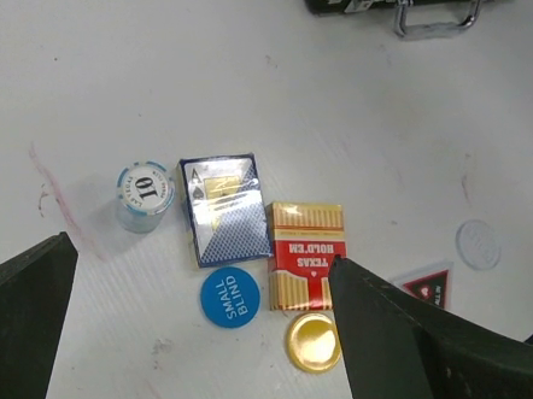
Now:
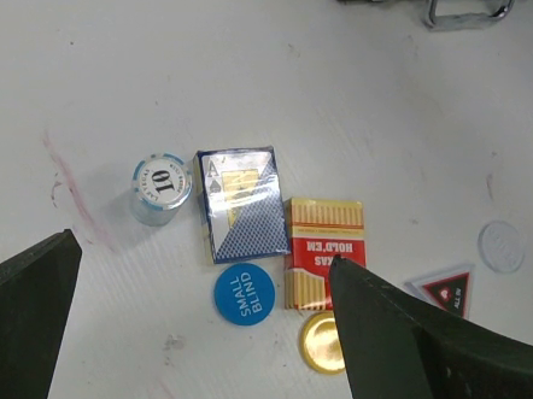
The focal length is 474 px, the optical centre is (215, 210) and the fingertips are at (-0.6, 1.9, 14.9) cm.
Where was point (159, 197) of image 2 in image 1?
[143, 203]
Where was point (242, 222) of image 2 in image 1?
[226, 227]
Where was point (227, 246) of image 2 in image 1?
[211, 250]
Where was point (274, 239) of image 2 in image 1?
[257, 242]
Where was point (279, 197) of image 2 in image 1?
[260, 201]
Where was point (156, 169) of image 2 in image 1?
[139, 176]
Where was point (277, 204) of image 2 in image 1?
[259, 208]
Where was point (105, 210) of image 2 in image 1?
[91, 219]
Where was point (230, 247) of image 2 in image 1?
[215, 251]
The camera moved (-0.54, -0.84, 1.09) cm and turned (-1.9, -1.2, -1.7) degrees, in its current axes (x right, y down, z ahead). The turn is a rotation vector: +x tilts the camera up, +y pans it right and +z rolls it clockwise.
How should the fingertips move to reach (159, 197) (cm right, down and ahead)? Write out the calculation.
In image 1: (143, 203)
Lens distortion: small
With the camera's turn undone = (143, 203) rotated by (1.9, 1.2, 1.7) degrees = (154, 185)
Parallax in y = 185 − 197 = -12 px
Pixels from centre = 185 − 210 = -25 px
Depth = (focal length × move down − pixels from centre × move ahead) / parallax = (474 × (-0.84) − (-25) × 1.09) / (-12) = (-398.16 − (-27.25)) / (-12) = -370.91 / (-12) = 30.9 cm
Right of the camera = (x − centre x) × depth / focal length = (159 − 215) × 30.9 / 474 = -3.7 cm
Down from the camera = (y − centre y) × depth / focal length = (197 − 210) × 30.9 / 474 = -0.8 cm
Offset = (right, down, depth) − fingertips = (-3.7, -0.8, 30.9) − (-0.6, 1.9, 14.9) = (-3.1, -2.7, 16.0) cm
Would closing now pinch that exact spot? no
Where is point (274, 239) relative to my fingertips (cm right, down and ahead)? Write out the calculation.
In image 1: (257, 242)
Lens distortion: small
With the camera's turn undone = (257, 242) rotated by (1.9, 1.2, 1.7) degrees = (266, 228)
Parallax in y = 228 − 239 = -11 px
Pixels from centre = 228 − 210 = 18 px
Depth = (focal length × move down − pixels from centre × move ahead) / parallax = (474 × (-0.84) − 18 × 1.09) / (-11) = (-398.16 − 19.62) / (-11) = -417.78 / (-11) = 38.0 cm
Right of the camera = (x − centre x) × depth / focal length = (274 − 215) × 38.0 / 474 = 4.7 cm
Down from the camera = (y − centre y) × depth / focal length = (239 − 210) × 38.0 / 474 = 2.3 cm
Offset = (right, down, depth) − fingertips = (4.7, 2.3, 38.0) − (-0.6, 1.9, 14.9) = (5.3, 0.4, 23.1) cm
Would closing now pinch that exact spot? no
